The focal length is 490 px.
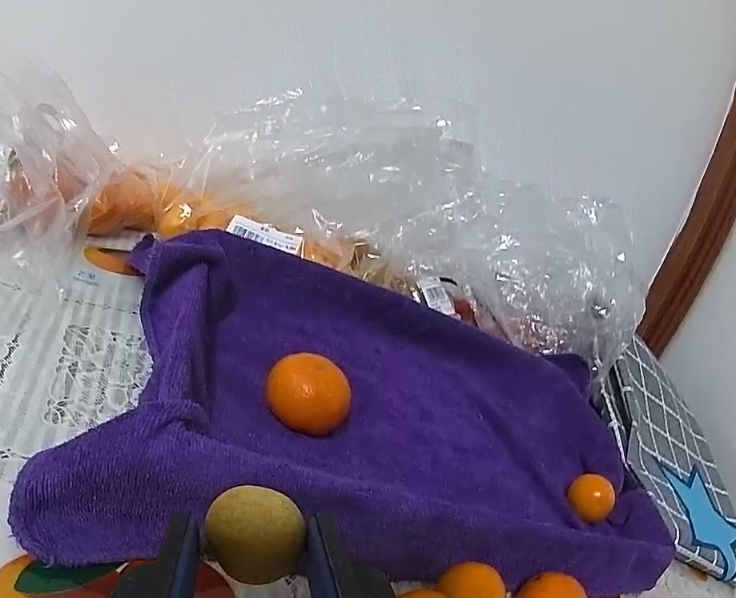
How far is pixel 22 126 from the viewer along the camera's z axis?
0.794ft

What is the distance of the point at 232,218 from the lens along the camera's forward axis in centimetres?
37.2

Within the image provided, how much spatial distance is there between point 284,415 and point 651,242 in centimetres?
69.8

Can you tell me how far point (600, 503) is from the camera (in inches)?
10.78

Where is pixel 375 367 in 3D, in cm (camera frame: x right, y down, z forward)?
(0.5, 4.4, 32.3)

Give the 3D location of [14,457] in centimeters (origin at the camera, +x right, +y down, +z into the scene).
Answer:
(-12.4, 5.3, 13.5)

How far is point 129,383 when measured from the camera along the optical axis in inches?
7.97

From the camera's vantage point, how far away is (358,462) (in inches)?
8.98

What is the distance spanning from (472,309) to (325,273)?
0.503 ft

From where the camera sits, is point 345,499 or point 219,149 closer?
point 345,499

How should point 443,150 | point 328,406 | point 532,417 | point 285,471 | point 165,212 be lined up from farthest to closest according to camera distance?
point 443,150, point 532,417, point 165,212, point 328,406, point 285,471

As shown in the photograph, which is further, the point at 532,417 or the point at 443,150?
the point at 443,150

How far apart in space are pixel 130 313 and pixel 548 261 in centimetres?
37.8

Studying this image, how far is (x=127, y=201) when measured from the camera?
0.34 meters

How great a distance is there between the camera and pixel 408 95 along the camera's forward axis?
0.47 m

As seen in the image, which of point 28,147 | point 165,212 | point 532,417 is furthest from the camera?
point 532,417

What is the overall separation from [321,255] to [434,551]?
9.88 inches

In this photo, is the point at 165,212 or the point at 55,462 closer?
the point at 55,462

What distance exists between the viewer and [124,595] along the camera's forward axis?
6.8cm

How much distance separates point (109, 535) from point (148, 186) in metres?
0.30

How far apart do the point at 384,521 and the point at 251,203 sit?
0.952 ft

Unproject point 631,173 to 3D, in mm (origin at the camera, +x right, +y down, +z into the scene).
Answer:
(379, -192, 615)

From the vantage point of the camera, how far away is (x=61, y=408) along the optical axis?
16.9 centimetres
